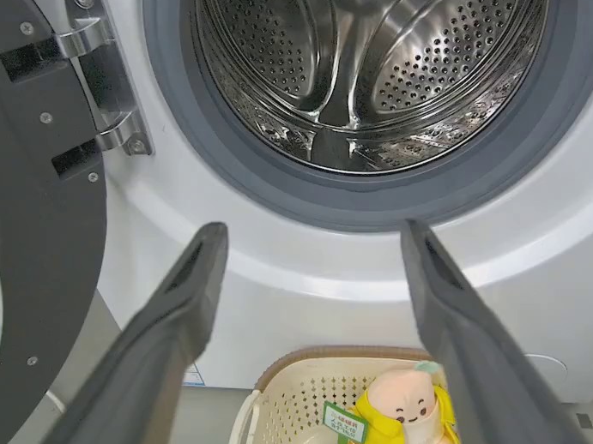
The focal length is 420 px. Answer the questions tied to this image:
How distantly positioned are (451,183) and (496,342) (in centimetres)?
34.2

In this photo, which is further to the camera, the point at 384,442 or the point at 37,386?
the point at 384,442

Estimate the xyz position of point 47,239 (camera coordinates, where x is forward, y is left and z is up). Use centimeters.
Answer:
(32.5, 18.7, -1.3)

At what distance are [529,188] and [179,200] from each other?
12.91 inches

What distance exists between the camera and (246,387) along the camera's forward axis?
60.5 cm

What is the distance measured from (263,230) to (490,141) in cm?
23.6

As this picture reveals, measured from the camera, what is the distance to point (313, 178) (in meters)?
0.464

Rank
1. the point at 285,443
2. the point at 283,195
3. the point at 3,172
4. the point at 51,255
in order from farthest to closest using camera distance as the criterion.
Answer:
1. the point at 285,443
2. the point at 283,195
3. the point at 51,255
4. the point at 3,172

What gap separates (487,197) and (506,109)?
8.2 cm

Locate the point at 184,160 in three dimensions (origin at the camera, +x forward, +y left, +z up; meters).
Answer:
(0.393, 0.104, 0.056)

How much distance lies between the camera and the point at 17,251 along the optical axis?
0.309 m

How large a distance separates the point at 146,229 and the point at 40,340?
13.0 cm

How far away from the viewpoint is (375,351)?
1.621ft

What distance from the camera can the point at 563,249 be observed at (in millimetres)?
368

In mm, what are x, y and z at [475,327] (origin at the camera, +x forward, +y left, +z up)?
(71, -31, -18)

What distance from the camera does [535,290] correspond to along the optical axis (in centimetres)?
40.6

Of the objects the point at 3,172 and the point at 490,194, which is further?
the point at 490,194

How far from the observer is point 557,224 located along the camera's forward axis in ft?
1.219

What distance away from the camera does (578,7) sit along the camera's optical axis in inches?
10.25

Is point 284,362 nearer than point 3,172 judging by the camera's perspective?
No

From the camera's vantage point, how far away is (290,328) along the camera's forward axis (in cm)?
50.0

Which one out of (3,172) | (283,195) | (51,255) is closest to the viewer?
(3,172)

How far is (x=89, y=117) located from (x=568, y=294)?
0.461m
